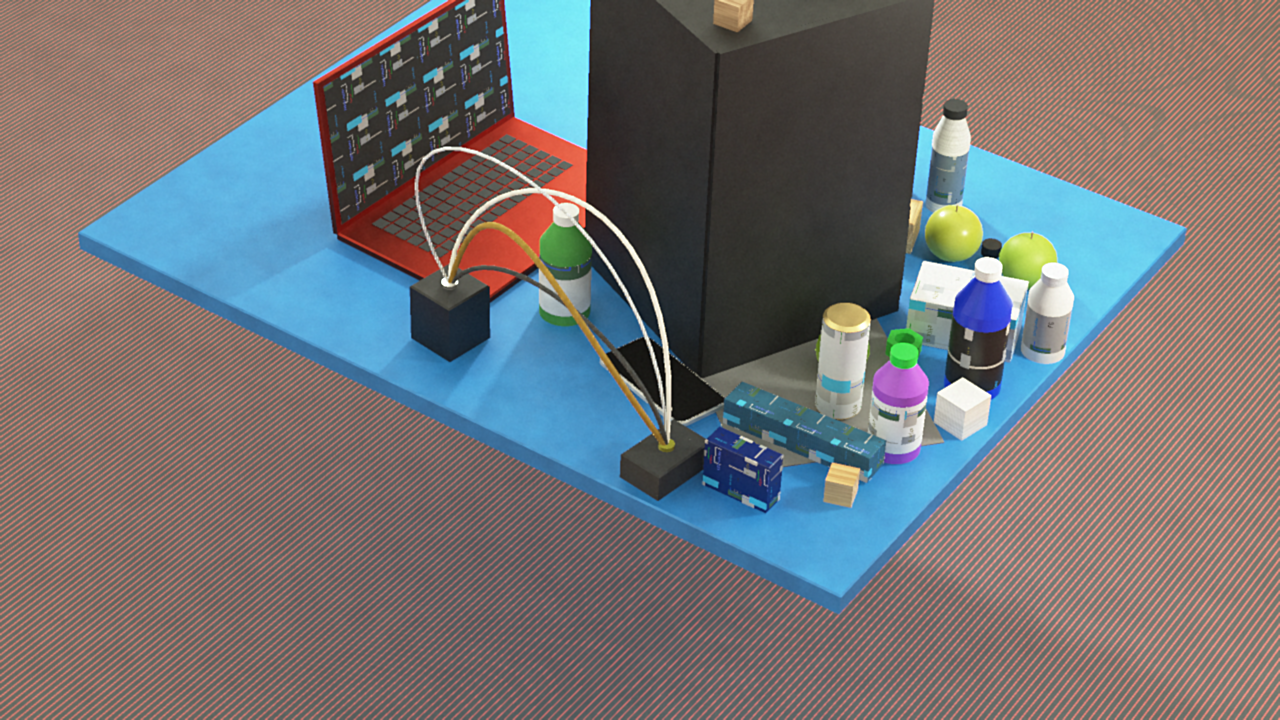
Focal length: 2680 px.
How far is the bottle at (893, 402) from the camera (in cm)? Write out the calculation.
Physical size ≈ 6.1 cm
Endpoints: (871, 400), (925, 406)
Size in the image = √((925 − 871)² + (406 − 400)²) = 54 px
Distance from the camera = focal length × physical size ÷ size in the image = 2680 × 6.1 ÷ 54 = 302.7 cm
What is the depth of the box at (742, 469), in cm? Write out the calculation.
Physical size ≈ 9.2 cm
Endpoints: (704, 452), (780, 486)
Size in the image = √((780 − 704)² + (486 − 452)²) = 83 px
Distance from the camera = focal length × physical size ÷ size in the image = 2680 × 9.2 ÷ 83 = 297.1 cm
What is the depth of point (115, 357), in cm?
416.5
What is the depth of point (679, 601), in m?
3.77
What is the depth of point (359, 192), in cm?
332.2
